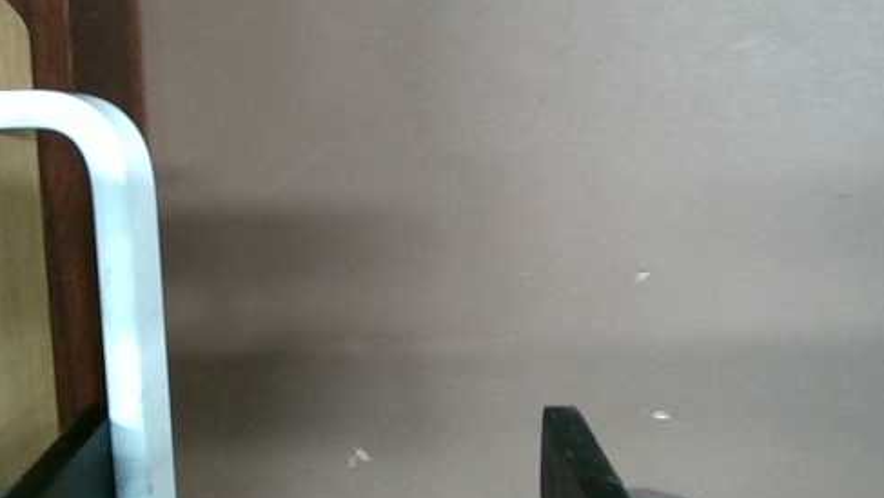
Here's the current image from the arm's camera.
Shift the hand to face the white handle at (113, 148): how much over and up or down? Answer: left: 4.1 centimeters, up: 7.0 centimeters
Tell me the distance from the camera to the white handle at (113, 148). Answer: 13.6 centimeters
